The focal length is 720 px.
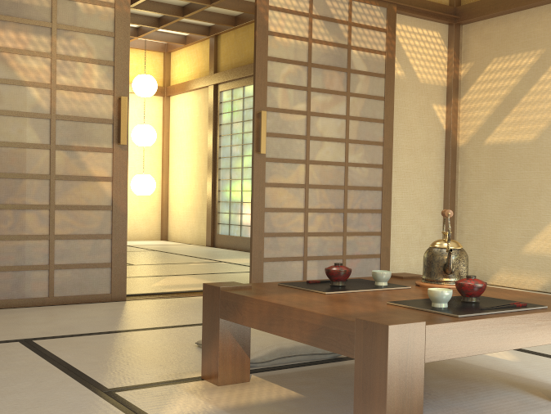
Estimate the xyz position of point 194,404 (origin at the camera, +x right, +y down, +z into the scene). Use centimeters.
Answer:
(-26, 63, 231)

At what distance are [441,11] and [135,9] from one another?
407 centimetres

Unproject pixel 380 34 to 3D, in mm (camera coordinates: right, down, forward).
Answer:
(837, -1369, 5790)

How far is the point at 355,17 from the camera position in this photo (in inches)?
222

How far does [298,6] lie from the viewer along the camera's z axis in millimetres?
5351

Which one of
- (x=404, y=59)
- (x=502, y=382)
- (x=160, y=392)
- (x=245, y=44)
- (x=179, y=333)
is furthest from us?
(x=245, y=44)

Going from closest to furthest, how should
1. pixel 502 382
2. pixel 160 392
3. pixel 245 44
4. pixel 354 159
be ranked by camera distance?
pixel 160 392 → pixel 502 382 → pixel 354 159 → pixel 245 44

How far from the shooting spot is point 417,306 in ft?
7.11

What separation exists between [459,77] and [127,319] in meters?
3.84

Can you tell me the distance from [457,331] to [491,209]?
4.32 metres

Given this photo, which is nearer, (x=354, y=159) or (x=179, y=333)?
(x=179, y=333)

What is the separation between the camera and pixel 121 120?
456 centimetres

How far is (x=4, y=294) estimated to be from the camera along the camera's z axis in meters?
4.25

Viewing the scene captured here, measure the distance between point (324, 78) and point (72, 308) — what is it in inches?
100.0

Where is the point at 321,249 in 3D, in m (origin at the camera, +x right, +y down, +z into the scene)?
(0.35, 0.33, 5.51)

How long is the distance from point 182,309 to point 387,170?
2.32m

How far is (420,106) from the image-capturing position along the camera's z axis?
6.19 metres

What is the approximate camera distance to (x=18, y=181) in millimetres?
4284

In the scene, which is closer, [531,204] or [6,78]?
[6,78]

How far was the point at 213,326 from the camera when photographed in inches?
101

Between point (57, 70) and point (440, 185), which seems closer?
point (57, 70)

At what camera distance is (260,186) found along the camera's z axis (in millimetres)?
5188

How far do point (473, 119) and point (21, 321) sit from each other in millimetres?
4119
